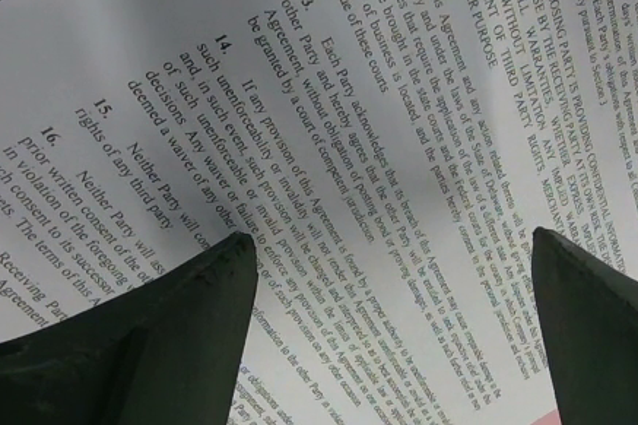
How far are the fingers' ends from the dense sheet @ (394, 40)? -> 53 mm, roughly.
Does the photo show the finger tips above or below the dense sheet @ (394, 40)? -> The finger tips appear below the dense sheet @ (394, 40) in the photo.
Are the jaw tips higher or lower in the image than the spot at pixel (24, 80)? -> The jaw tips are lower in the image.
